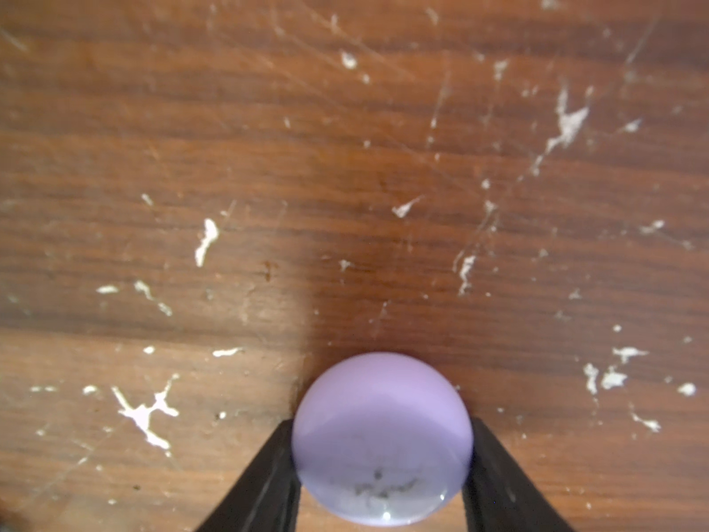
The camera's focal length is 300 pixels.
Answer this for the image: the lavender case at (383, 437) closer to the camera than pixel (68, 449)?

Yes

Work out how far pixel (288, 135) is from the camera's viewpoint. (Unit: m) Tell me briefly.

From where the picture was taken, pixel (288, 135) is about 0.070 m away.

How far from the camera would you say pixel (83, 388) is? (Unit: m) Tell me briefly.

The range from the camera to pixel (83, 388) is 0.098 m.

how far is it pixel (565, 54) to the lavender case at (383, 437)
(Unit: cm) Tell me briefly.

Measured point to point, pixel (565, 54) and the lavender case at (383, 437) are 9.0 cm apart.

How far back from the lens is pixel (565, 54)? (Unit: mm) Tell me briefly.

The estimated depth of pixel (565, 54) from the camera is 62 mm.

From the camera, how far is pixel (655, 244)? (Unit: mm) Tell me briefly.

From the lens, pixel (655, 244) is about 73 mm away.

